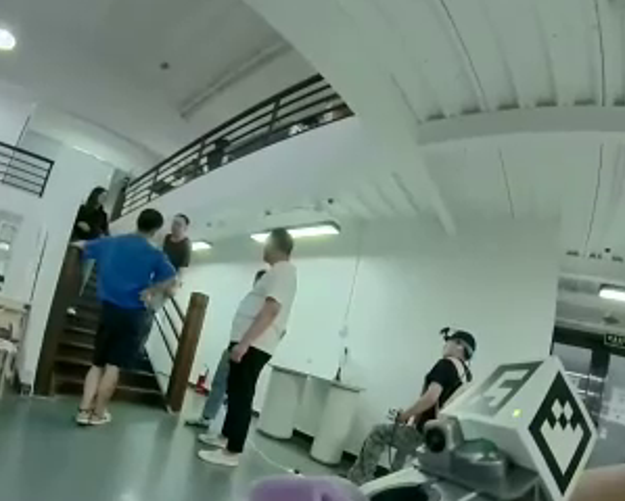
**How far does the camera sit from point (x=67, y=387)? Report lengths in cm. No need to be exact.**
approx. 194 cm

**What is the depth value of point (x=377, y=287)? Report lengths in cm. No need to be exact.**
approx. 341 cm

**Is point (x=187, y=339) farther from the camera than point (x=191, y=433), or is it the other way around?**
point (x=187, y=339)

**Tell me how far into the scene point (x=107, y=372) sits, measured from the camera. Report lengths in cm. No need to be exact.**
approx. 178 cm

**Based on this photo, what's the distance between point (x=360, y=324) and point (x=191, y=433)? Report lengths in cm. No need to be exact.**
approx. 199 cm

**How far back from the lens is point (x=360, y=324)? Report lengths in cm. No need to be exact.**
approx. 330 cm

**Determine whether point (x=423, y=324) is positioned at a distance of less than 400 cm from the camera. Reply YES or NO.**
YES

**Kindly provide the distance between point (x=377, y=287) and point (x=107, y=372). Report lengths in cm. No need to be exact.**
approx. 268 cm

